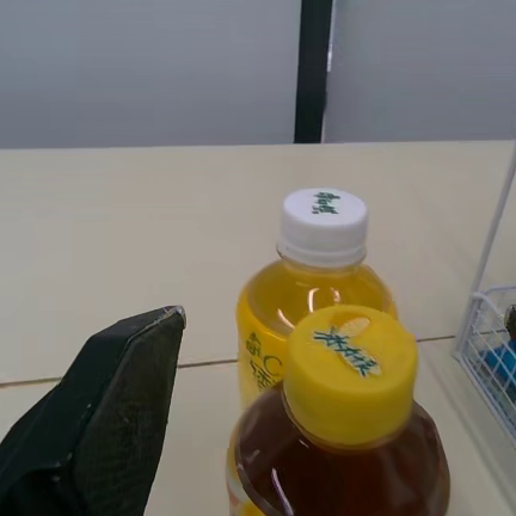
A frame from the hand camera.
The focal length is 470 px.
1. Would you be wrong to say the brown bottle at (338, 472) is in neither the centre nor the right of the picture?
yes
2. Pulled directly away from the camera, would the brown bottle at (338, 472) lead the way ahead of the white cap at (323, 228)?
no
